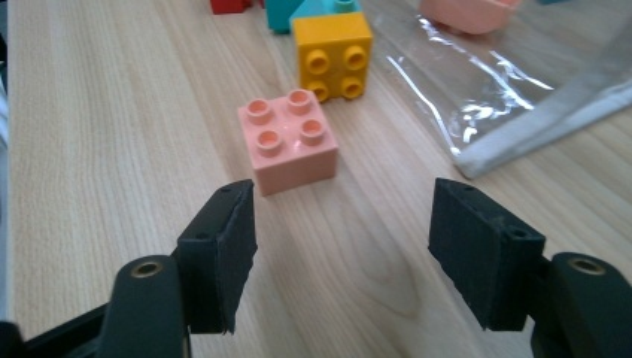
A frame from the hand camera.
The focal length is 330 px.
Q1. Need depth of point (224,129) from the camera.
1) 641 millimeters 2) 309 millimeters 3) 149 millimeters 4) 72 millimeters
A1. 3

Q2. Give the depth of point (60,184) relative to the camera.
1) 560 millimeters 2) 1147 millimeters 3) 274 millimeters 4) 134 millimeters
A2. 4

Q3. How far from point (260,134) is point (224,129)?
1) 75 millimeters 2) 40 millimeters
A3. 2

